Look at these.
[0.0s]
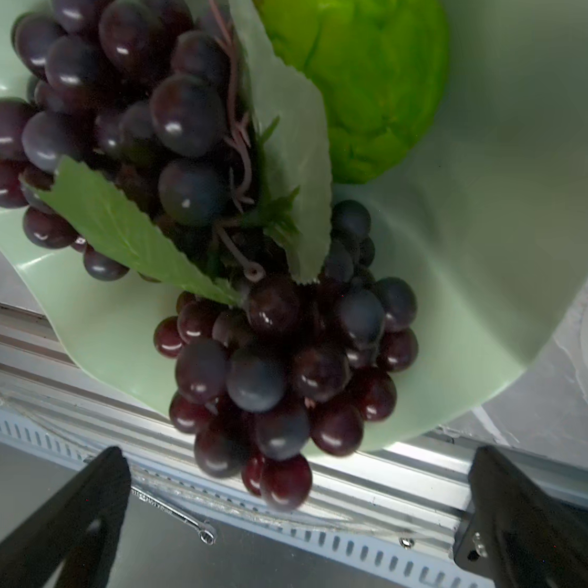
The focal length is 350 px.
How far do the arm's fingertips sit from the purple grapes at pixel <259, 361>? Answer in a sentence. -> From the end effector fingertips to the purple grapes at pixel <259, 361> it is 2.9cm.
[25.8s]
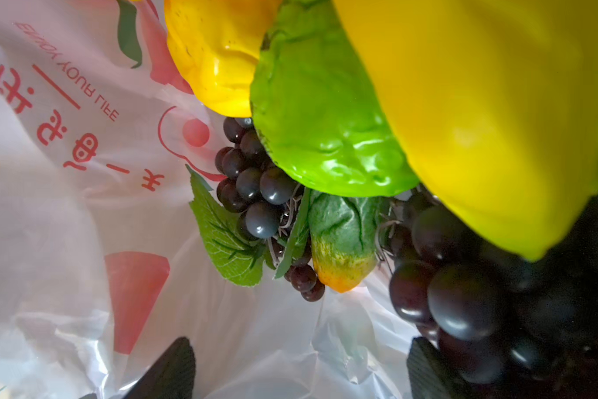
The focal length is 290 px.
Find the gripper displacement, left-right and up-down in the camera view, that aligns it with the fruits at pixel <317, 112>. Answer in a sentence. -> The sideways and vertical offset from the gripper's axis to the fruits at pixel <317, 112> is 0.2cm right and 7.0cm up.
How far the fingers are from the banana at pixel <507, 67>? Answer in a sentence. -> The gap between the jaw tips and the banana at pixel <507, 67> is about 9.0cm.
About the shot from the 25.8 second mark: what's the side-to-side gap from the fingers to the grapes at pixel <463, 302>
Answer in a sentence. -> The lateral move that lines the hand up with the grapes at pixel <463, 302> is 4.0cm right.
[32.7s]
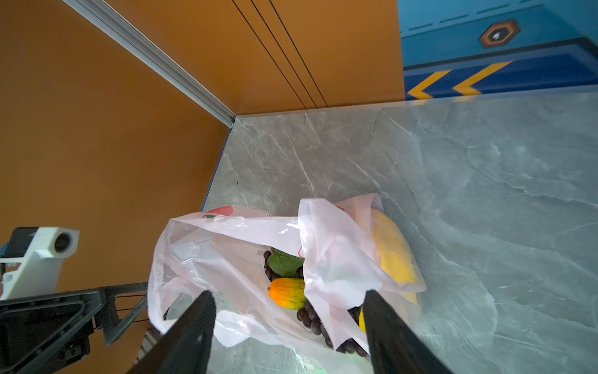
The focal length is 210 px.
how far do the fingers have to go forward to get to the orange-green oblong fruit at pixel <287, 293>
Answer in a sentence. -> Ignoring sideways offset, the orange-green oblong fruit at pixel <287, 293> is ahead of the fingertips along the gripper's pointing direction by 17.9cm.
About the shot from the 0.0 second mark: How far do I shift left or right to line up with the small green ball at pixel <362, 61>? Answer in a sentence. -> The arm's lateral step to align the jaws with the small green ball at pixel <362, 61> is 1.4cm right.
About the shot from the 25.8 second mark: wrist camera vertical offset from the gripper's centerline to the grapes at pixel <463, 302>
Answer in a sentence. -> The up/down move of the end effector in its own frame that lines it up with the grapes at pixel <463, 302> is 3.0cm up.
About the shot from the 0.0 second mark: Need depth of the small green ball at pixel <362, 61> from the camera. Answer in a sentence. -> As far as I can tell, the small green ball at pixel <362, 61> is 9.2cm from the camera.
